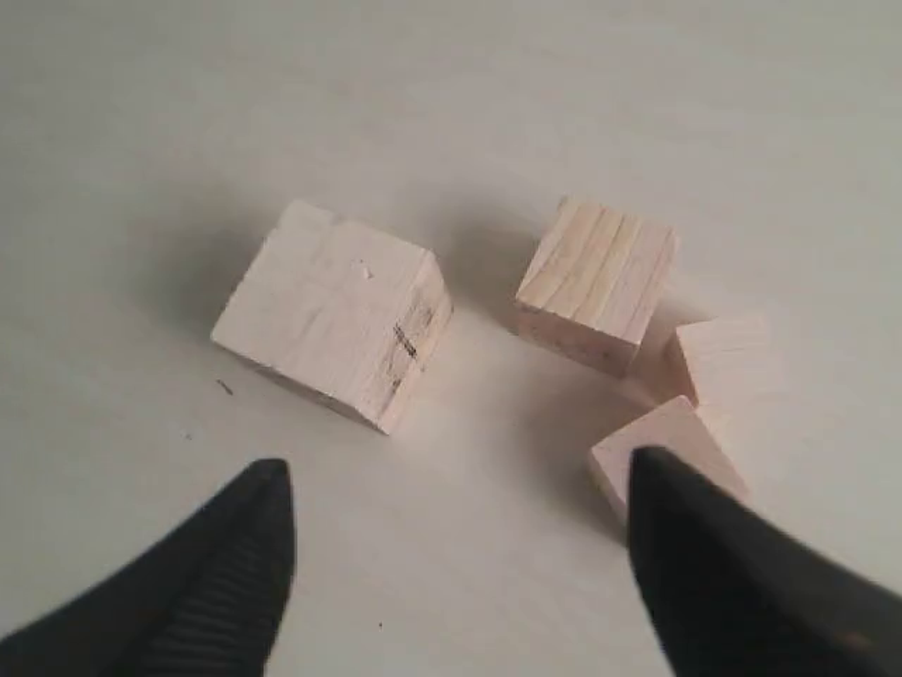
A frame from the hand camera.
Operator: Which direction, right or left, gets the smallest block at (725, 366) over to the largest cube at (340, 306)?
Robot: left
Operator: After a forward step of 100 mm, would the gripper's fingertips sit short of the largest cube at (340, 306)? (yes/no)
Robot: yes
